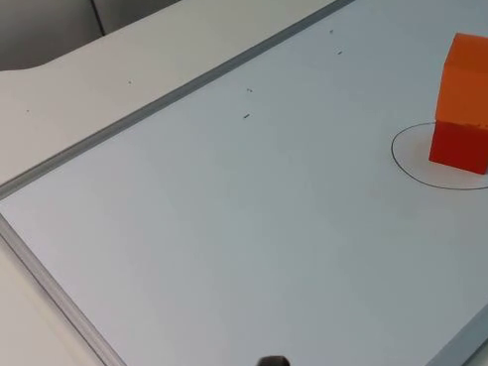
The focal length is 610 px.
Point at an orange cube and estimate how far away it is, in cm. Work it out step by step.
Pixel: (476, 79)
Opposite edges: (468, 125), (484, 38)
Size in the image = √((484 − 468)² + (125 − 38)²) = 88 px
Physical size ≈ 6.8 cm
Depth = focal length × physical size ÷ size in the image = 610 × 6.8 ÷ 88 = 47.1 cm
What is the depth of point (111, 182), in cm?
54.4
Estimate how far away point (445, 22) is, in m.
0.69
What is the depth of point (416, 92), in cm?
60.7
